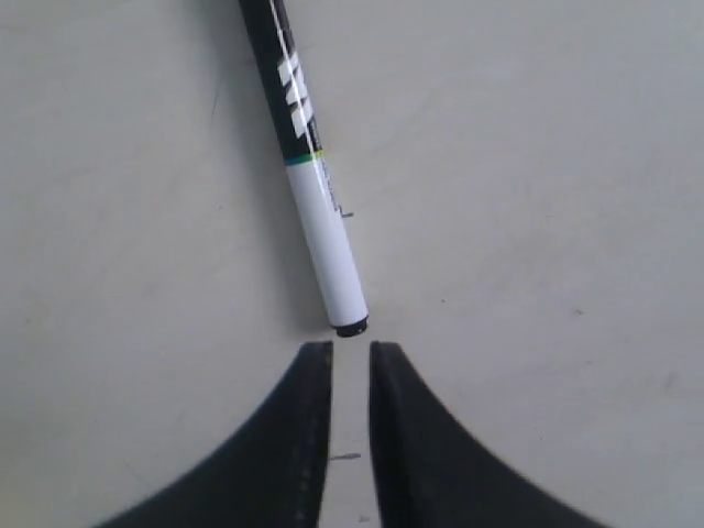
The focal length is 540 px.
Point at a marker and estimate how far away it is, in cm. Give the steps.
Position in the image: (326, 217)
Edge pixels: (287, 170), (323, 160)
Apparent span = √((323 - 287)² + (170 - 160)²) = 37 px
Real span ≈ 1.3 cm
Distance from the camera = focal length × real span / apparent span = 540 × 1.3 / 37 = 19.0 cm
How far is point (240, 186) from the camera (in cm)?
20.7
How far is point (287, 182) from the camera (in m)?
0.207
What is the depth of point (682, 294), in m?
0.221
